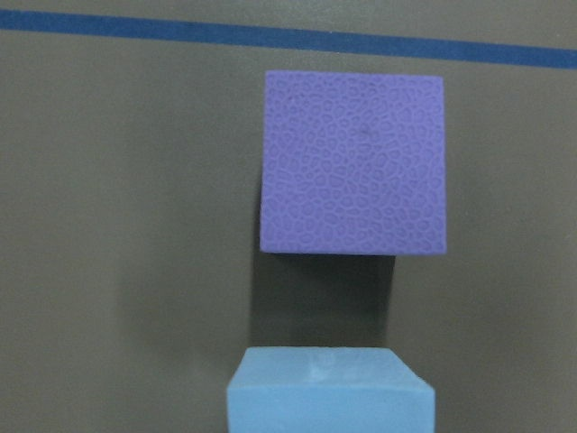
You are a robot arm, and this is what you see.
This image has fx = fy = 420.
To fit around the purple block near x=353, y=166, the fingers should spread six centimetres.
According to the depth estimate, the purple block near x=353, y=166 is fourteen centimetres from the camera.
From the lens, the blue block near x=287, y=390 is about twelve centimetres away.
